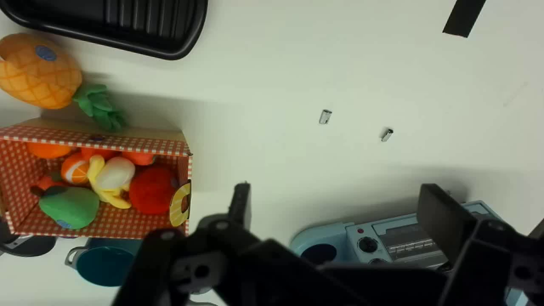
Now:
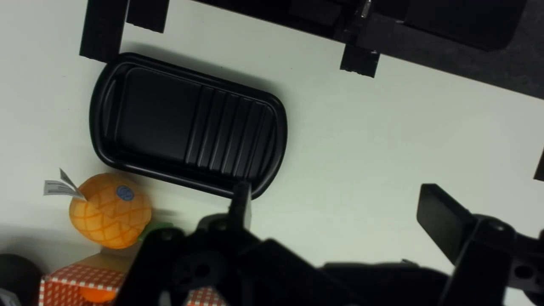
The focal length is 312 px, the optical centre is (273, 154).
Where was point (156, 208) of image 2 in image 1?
[86, 71]
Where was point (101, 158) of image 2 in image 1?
[11, 17]
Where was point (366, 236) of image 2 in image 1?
[292, 93]
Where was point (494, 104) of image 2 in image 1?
out of view
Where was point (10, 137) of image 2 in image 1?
out of view
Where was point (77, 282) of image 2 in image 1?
[20, 138]
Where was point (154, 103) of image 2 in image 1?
out of view
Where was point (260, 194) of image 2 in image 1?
[187, 52]
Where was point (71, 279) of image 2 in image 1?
[13, 136]
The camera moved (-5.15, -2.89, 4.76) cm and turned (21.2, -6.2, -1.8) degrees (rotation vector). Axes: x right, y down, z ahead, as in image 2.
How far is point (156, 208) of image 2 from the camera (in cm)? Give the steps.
Match in image 1: (86, 71)
Lens distortion: small
Without the rotation = (86, 71) rotated by (-21.2, 6.2, 1.8) degrees = (135, 185)
Disparity in y = 185 - 208 = -23 px
Pixels from centre = 185 - 154 = 31 px
Depth = (focal length · move down - pixels from centre · move ahead) / disparity = (312 · (-2.89) - 31 · 4.76) / (-23) = (-901.68 - 147.56) / (-23) = -1049.24 / (-23) = 45.6 cm
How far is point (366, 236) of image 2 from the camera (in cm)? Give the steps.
Match in image 1: (292, 93)
Lens distortion: small
Without the rotation = (292, 93) rotated by (-21.2, 6.2, 1.8) degrees = (327, 211)
Disparity in x = 327 - 366 = -39 px
Pixels from centre = 327 - 273 = 54 px
Depth = (focal length · move right - pixels from centre · move ahead) / disparity = (312 · (-5.15) - 54 · 4.76) / (-39) = (-1606.8 - 257.04) / (-39) = -1863.84 / (-39) = 47.8 cm
